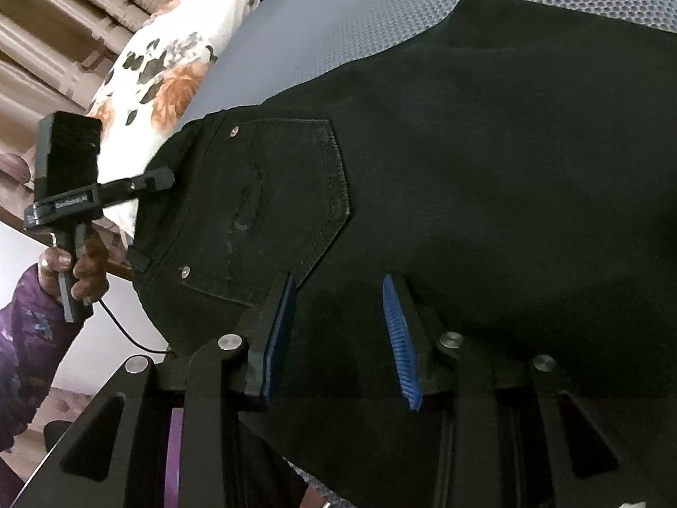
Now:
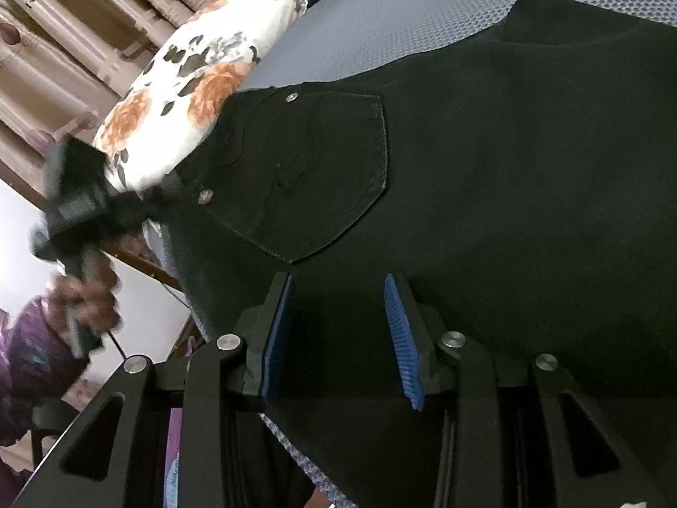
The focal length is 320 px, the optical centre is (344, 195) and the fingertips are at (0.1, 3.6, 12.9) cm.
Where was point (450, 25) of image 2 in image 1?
[396, 21]
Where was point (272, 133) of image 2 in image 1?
[223, 169]
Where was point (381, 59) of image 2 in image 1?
[329, 61]
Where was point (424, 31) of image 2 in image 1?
[370, 29]
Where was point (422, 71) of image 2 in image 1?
[367, 83]
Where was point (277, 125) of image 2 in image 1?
[226, 161]
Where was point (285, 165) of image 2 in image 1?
[241, 203]
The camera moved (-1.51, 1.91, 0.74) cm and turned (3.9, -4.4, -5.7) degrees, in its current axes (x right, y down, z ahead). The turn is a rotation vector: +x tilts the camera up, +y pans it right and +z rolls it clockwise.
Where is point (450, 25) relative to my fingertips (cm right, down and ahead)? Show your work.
In image 1: (396, 21)
Lens distortion: too large to triangulate
Estimated depth: about 21.8 cm
Right of the camera: about 8.4 cm
Down from the camera: about -13.4 cm
Offset = (right, down, depth) - fingertips = (8.4, -13.4, 21.8) - (0.1, 3.6, 12.9) = (8.3, -17.0, 8.9) cm
Between the fingers? no
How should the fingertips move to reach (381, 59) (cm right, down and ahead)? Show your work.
In image 1: (329, 61)
Lens distortion: small
With the camera's turn undone = (329, 61) rotated by (-3.9, 4.4, 5.7) degrees = (366, 86)
Parallax in y = 86 - 59 = 27 px
Pixels from centre = 86 - 195 = -109 px
Depth = (focal length * move down - pixels from centre * move ahead) / parallax = (320 * 1.91 - (-109) * 0.74) / 27 = (611.2 - (-80.66)) / 27 = 691.86 / 27 = 25.6 cm
Right of the camera: about 3.2 cm
Down from the camera: about -11.7 cm
Offset = (right, down, depth) - fingertips = (3.2, -11.7, 25.6) - (0.1, 3.6, 12.9) = (3.1, -15.3, 12.7) cm
Between the fingers? no
